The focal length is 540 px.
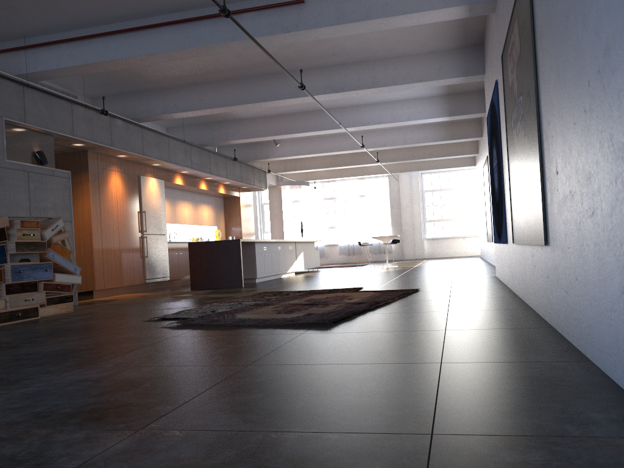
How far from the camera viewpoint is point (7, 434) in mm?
2101

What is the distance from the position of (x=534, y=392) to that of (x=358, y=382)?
796 millimetres

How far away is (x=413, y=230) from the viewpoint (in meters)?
23.6

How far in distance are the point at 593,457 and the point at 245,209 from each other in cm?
1604

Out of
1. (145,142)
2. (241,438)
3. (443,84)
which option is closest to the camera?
(241,438)

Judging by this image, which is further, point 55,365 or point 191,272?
point 191,272

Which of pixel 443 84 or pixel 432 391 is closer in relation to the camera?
pixel 432 391

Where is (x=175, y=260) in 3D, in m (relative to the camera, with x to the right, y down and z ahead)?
(-3.74, 0.35, 12.68)

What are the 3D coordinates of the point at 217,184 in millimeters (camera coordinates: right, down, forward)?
(-3307, -1709, 15151)

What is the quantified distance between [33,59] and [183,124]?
18.4ft

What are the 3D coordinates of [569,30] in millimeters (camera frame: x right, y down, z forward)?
(1211, -1114, 2789)

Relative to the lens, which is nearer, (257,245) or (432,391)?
(432,391)

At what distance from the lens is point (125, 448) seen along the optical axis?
6.13 ft

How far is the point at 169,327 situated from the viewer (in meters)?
5.09

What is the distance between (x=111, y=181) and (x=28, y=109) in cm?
269

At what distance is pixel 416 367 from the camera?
112 inches

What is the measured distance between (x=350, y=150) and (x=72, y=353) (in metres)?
12.5

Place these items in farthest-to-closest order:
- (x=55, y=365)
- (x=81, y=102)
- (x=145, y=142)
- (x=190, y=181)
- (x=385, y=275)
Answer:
1. (x=190, y=181)
2. (x=385, y=275)
3. (x=145, y=142)
4. (x=81, y=102)
5. (x=55, y=365)

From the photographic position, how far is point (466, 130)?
48.9ft

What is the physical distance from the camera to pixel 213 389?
262cm

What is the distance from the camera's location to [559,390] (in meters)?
2.25

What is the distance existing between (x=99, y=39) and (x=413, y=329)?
632 cm

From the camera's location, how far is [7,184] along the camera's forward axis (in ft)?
24.3
